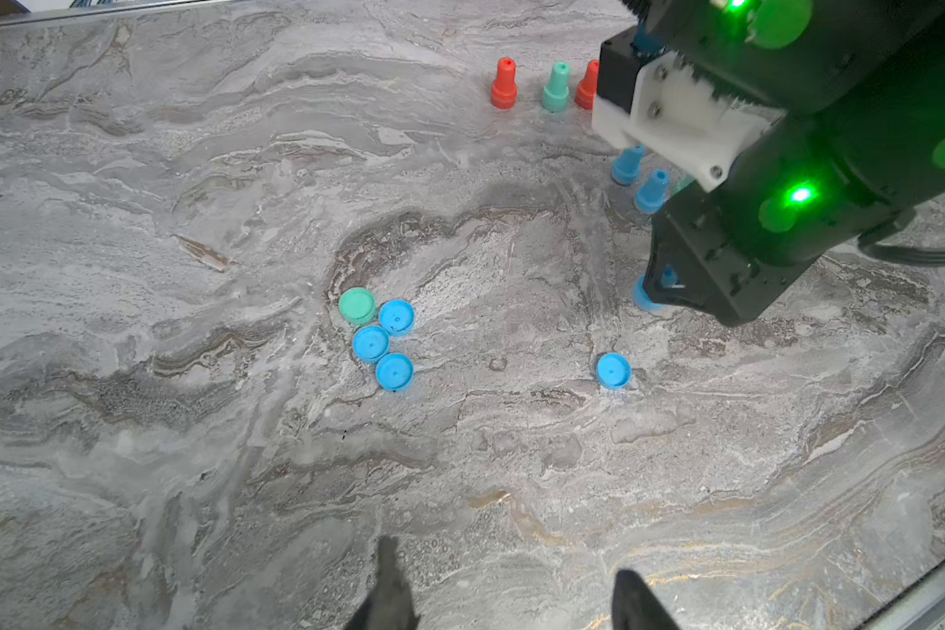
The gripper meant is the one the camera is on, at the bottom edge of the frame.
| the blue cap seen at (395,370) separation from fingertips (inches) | 10 |
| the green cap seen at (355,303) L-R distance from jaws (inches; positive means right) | -5 |
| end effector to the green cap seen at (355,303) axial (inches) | 10 |
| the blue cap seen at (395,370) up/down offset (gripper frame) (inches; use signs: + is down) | +3 |
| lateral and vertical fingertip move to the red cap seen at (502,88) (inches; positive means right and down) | [+0, -4] |
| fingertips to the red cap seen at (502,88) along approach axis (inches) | 17 |
